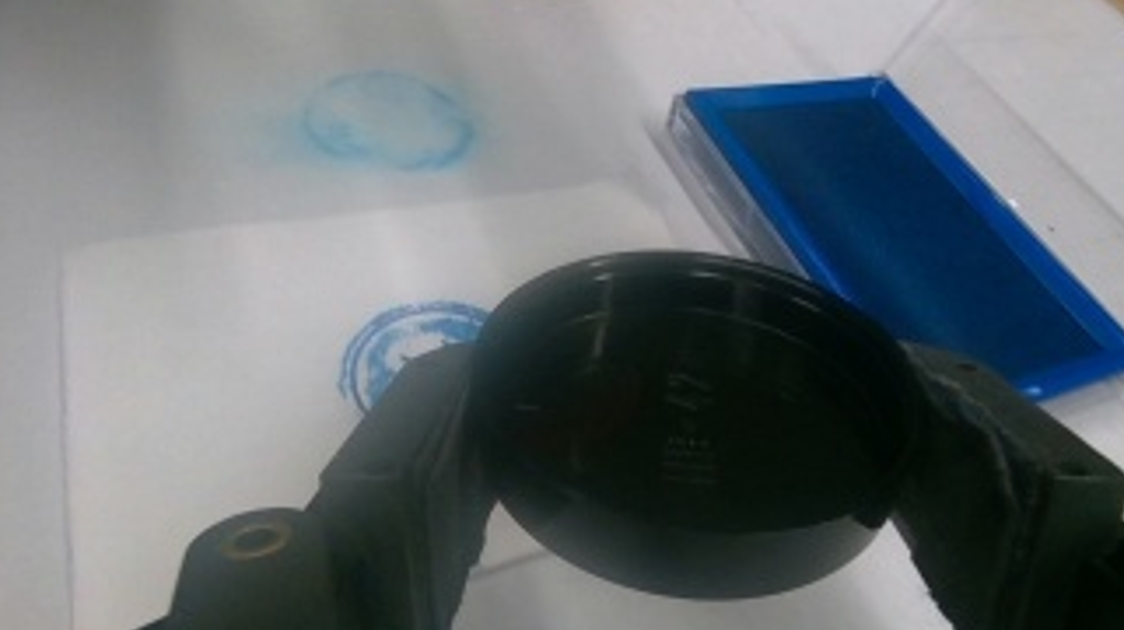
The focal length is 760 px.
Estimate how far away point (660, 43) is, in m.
0.283
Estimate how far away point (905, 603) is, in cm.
16.8
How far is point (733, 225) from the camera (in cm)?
22.7
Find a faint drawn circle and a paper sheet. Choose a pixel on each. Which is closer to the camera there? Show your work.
Faint drawn circle: pixel (383, 120), depth ≈ 22.5 cm
Paper sheet: pixel (215, 316), depth ≈ 17.4 cm
Compare the depths: 17.4 < 22.5
Closer: paper sheet
